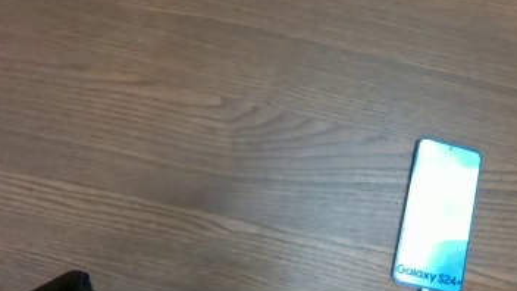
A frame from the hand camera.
Query: I'm about to grab the phone. How wide is it?
(A) 0.14m
(B) 0.07m
(C) 0.28m
Result: (B)
Query: Length of the phone (longest side)?
(A) 0.74m
(B) 0.15m
(C) 0.44m
(D) 0.26m
Result: (B)
Query: Tell me how far into the scene the phone sits, measured from the camera.
(A) 0.50m
(B) 1.00m
Result: (A)
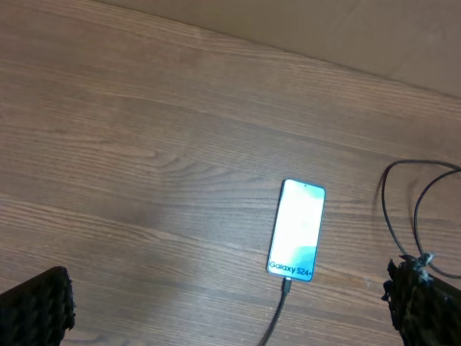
Query: Tell me how far into the scene the phone sits, measured from the camera.
(A) 0.50m
(B) 1.00m
(C) 0.25m
(D) 0.13m
Result: (A)
